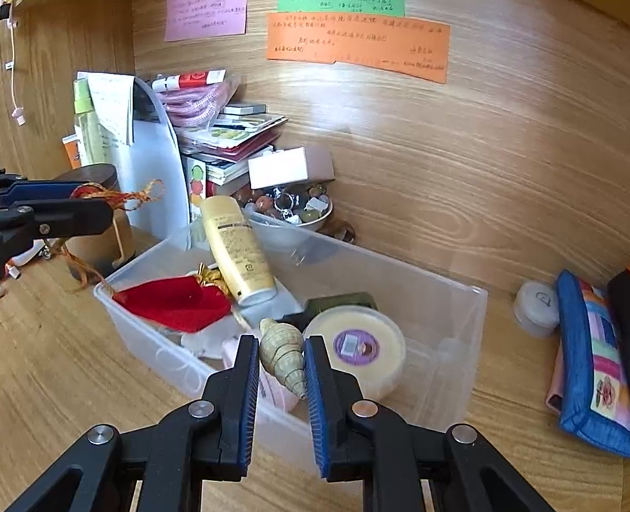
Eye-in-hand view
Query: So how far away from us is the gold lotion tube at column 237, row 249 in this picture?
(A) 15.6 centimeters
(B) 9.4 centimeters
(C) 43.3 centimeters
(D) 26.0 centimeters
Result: D
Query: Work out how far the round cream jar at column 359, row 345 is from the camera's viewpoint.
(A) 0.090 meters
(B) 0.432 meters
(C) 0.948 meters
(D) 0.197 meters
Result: D
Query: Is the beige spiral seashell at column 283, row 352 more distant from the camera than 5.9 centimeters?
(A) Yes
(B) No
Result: A
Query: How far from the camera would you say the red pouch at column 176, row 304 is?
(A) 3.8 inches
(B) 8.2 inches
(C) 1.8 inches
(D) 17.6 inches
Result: B
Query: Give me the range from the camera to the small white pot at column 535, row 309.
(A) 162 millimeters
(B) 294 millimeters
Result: B
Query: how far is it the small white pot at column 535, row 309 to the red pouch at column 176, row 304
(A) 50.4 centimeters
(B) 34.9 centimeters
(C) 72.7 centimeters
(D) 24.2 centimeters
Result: B
